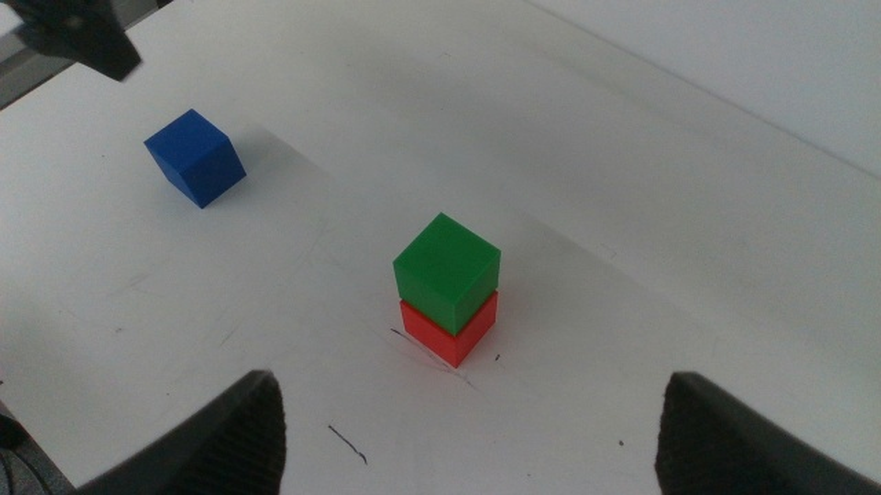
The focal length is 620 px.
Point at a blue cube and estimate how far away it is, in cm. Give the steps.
Pixel: (194, 158)
Edge pixels: (171, 123), (224, 193)
Span in pixels = √((224 - 171)² + (193 - 123)²) = 88 px
Actual span ≈ 7.1 cm
Distance from the camera = focal length × actual span / span in pixels = 620 × 7.1 / 88 = 50.0 cm
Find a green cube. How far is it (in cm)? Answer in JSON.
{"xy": [443, 272], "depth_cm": 38.4}
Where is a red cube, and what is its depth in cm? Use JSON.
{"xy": [448, 330], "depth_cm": 42.4}
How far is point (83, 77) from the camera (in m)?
0.645
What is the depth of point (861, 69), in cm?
50.2
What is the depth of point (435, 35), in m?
0.639
